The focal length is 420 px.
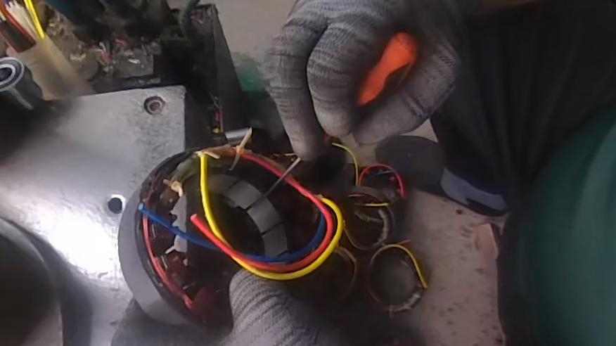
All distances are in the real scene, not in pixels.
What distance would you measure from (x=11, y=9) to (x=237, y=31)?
600mm

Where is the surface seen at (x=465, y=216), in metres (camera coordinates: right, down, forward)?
(0.306, 0.085, 0.816)

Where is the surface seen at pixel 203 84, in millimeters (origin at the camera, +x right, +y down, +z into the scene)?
(-158, -134, 638)

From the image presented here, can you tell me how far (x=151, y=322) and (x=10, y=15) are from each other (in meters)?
0.393

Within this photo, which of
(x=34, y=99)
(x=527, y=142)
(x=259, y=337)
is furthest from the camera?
(x=527, y=142)

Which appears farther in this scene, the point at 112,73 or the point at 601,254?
the point at 112,73

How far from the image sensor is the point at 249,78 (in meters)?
0.968

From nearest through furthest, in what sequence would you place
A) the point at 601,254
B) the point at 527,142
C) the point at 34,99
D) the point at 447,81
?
1. the point at 447,81
2. the point at 601,254
3. the point at 34,99
4. the point at 527,142

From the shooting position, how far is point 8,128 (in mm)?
378

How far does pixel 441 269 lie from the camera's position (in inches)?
30.74

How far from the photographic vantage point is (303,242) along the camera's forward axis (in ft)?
0.941

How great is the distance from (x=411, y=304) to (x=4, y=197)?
1.954ft

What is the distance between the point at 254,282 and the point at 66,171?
268 mm

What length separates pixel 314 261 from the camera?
0.228 meters

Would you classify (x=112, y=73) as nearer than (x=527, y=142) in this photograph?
No

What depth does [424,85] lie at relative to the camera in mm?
217

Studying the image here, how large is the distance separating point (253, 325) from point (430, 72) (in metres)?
0.153

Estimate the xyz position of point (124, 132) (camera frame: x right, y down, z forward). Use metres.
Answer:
(-0.174, -0.038, 0.397)

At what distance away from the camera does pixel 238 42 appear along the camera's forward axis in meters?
0.987

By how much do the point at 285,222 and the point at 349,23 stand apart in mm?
141

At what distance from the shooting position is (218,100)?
2.069ft

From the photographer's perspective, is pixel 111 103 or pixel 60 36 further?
pixel 60 36

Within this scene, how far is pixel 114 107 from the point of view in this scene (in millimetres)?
407
